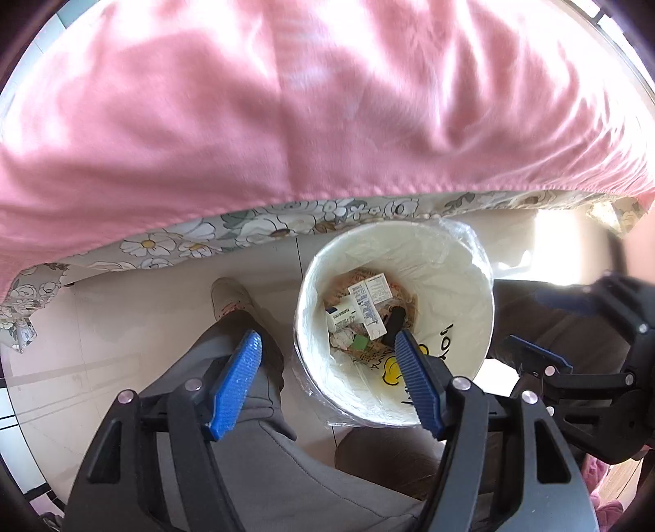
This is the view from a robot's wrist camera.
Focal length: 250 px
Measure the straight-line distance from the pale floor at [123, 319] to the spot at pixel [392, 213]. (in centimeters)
71.0 cm
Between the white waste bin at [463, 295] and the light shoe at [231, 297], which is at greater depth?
The light shoe
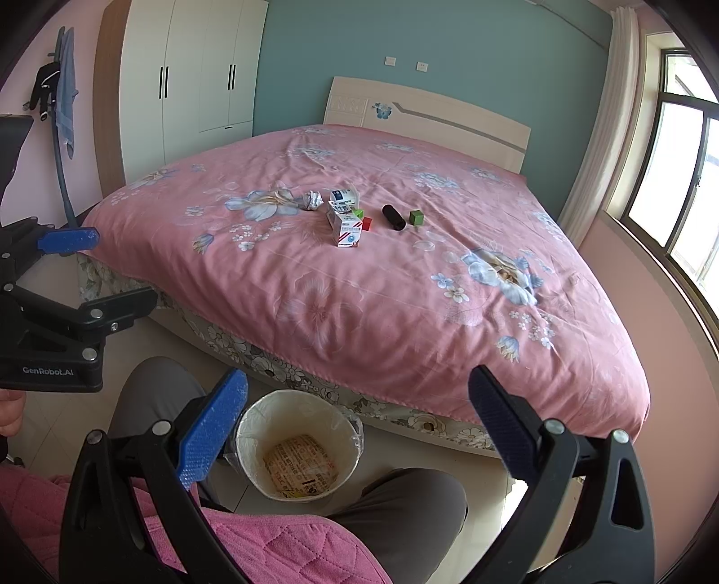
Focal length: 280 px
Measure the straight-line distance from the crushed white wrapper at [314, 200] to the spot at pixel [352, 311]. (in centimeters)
33.7 cm
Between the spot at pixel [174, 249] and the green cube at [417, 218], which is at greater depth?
The green cube at [417, 218]
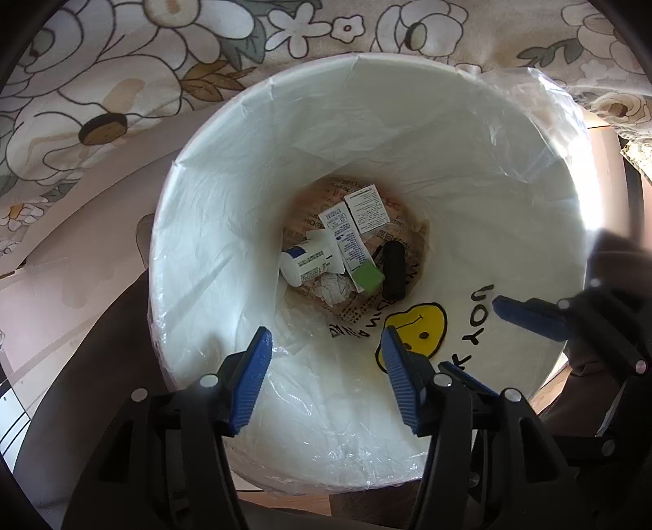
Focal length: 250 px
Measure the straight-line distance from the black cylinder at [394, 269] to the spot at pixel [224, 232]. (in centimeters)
26.3 cm
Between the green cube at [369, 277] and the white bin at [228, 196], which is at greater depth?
The green cube
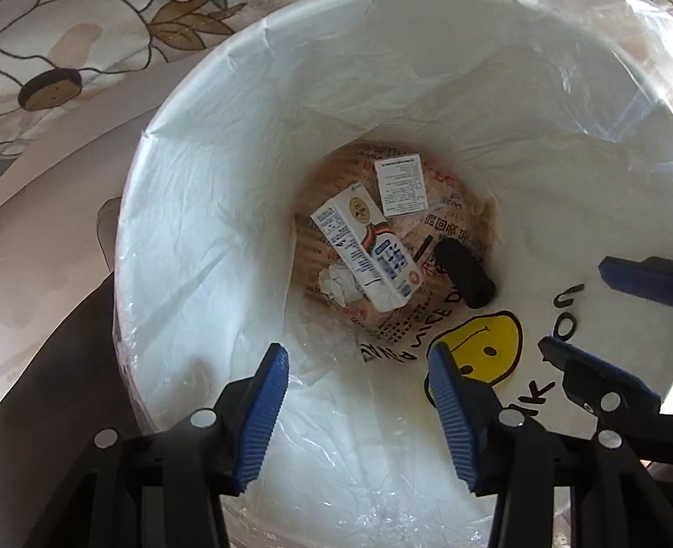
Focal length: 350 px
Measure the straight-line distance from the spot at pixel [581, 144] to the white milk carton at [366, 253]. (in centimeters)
21.6 cm
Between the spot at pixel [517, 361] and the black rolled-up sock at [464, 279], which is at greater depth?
The black rolled-up sock at [464, 279]
